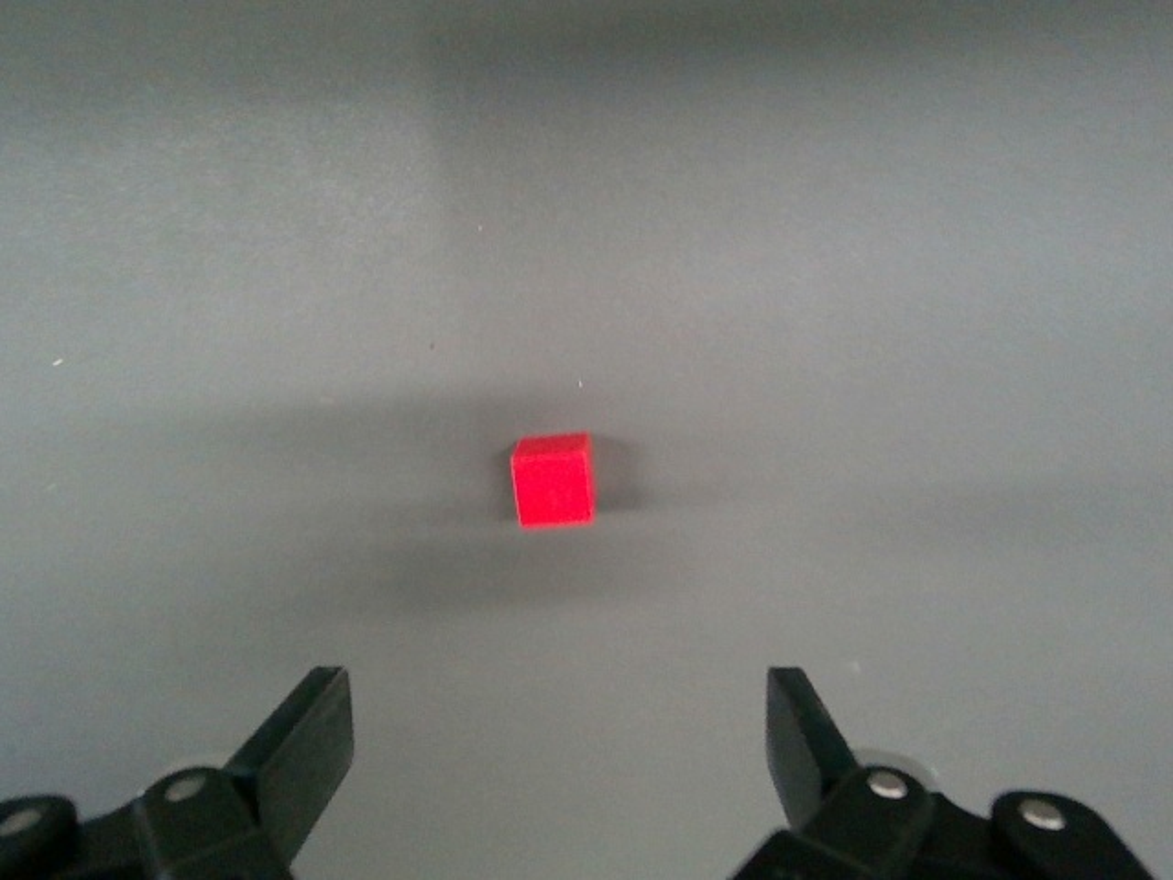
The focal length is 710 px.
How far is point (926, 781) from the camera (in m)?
0.414
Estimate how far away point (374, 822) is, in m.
0.432
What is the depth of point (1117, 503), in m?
0.365
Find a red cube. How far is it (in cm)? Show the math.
Location: (552, 466)
Edge pixels: (549, 437), (556, 525)
Size in the image = √((556 - 549)² + (525 - 437)²) = 88 px
Actual size ≈ 4.3 cm
Depth = focal length · actual size / size in the image = 710 · 4.3 / 88 = 34.7 cm
